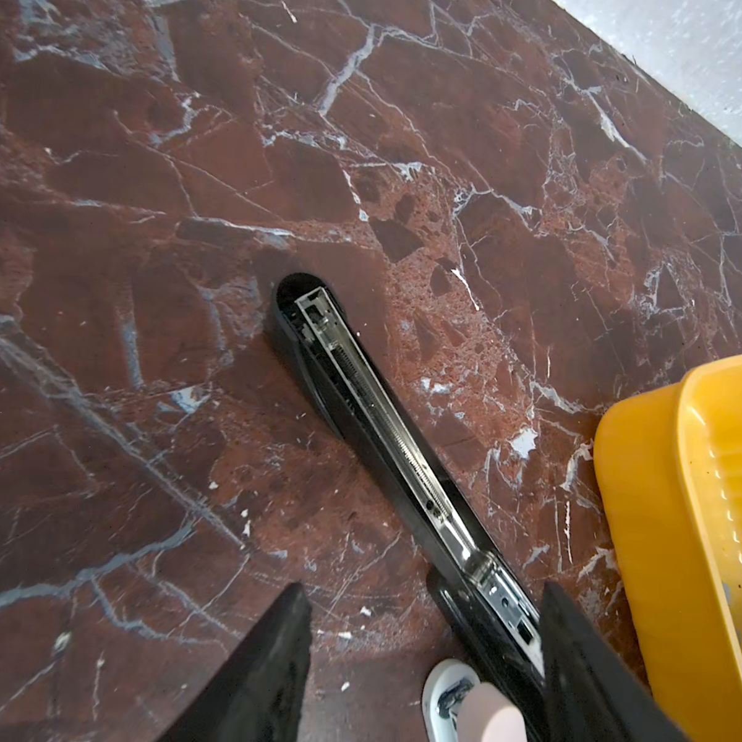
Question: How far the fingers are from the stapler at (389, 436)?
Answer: 8.4 centimetres

